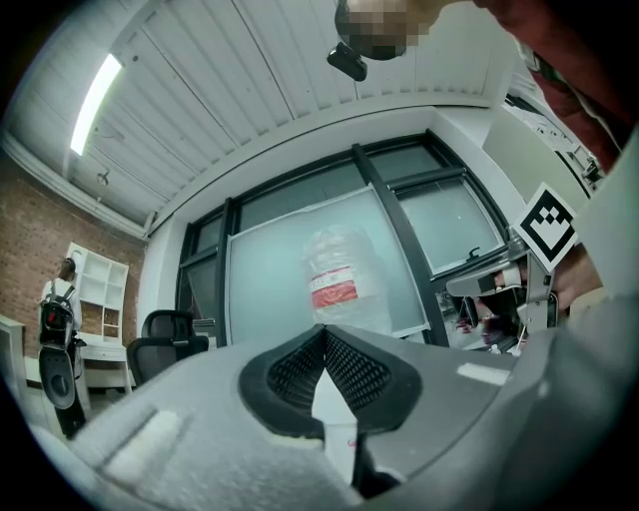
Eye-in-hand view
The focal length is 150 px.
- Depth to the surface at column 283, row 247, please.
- 131.3 cm.
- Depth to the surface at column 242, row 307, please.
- 123.0 cm.
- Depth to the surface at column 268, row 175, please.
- 157.3 cm.
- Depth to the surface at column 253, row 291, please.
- 125.0 cm.
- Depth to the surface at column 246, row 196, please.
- 171.2 cm.
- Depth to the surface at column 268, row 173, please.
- 155.0 cm.
